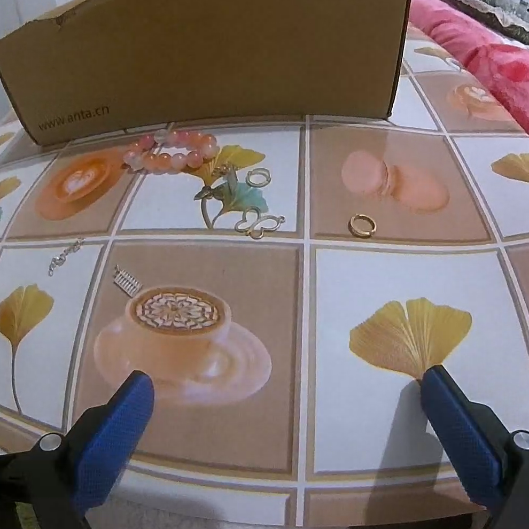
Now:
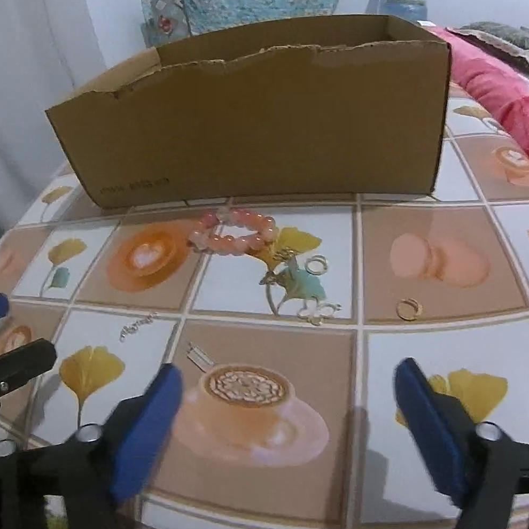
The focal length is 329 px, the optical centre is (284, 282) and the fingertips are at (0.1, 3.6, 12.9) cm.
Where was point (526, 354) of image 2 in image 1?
[491, 288]
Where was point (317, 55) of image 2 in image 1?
out of view
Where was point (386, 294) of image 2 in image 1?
[336, 208]
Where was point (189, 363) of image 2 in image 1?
[115, 289]
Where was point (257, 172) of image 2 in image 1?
[199, 92]
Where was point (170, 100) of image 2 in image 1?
[112, 20]
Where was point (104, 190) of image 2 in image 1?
[43, 125]
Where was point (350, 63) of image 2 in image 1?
out of view
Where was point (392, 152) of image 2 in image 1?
[345, 70]
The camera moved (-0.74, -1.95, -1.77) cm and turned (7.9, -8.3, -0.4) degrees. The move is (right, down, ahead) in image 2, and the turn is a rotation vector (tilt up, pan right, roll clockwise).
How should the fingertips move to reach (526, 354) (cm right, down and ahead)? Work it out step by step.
Same point in image 1: (491, 288)
Lens distortion: too large to triangulate
Depth by eye ≈ 12.5 cm
Right of the camera ≈ 11.7 cm
Down from the camera ≈ 3.4 cm
From the fingertips = (right, down, depth) - fingertips = (11.7, 3.4, 12.5) - (0.1, 3.6, 12.9) = (11.6, -0.2, -0.4) cm
Between the fingers? no
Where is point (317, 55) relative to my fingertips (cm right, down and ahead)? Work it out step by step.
Same point in image 1: out of view, so can't triangulate
Depth by eye ≈ 15.3 cm
Right of the camera ≈ 1.9 cm
Down from the camera ≈ -12.9 cm
From the fingertips = (right, down, depth) - fingertips = (1.9, -12.9, 15.3) - (0.1, 3.6, 12.9) = (1.8, -16.5, 2.4) cm
Between the fingers? no
